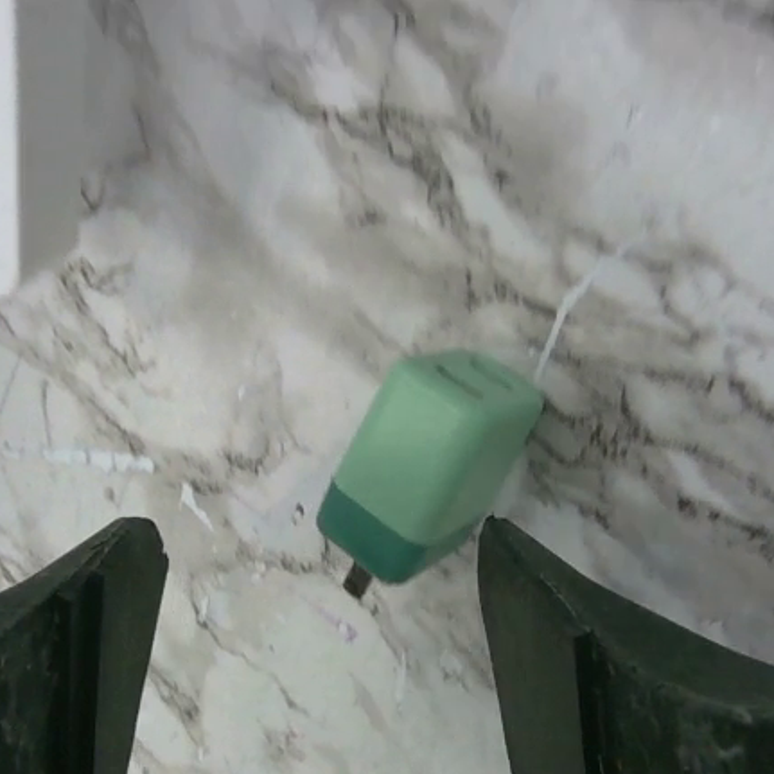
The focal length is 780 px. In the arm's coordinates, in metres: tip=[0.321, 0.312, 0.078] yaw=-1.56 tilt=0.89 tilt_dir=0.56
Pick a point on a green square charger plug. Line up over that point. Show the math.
Green square charger plug: pixel (442, 437)
Going straight down, the gripper lands at: (374, 509)
Gap right in the picture ~ 0.015 m
Gap up in the picture ~ 0.016 m
Picture right, in the arm's axes = (cos(yaw), sin(yaw)) = (cos(-1.56), sin(-1.56)) = (0.011, -1.000)
Picture up, in the arm's axes = (-sin(yaw), cos(yaw)) = (1.000, 0.011)
Move = gap right * picture right + gap up * picture up = 0.015 * (0.011, -1.000) + 0.016 * (1.000, 0.011) = (0.016, -0.015) m
Target = tip + move = (0.321, 0.312) + (0.016, -0.015) = (0.337, 0.297) m
Length of the move = sqrt(0.016**2 + (-0.015)**2) = 0.022 m
Lined up before moving (within 0.02 m)? 0.022 >= 0.02, so no
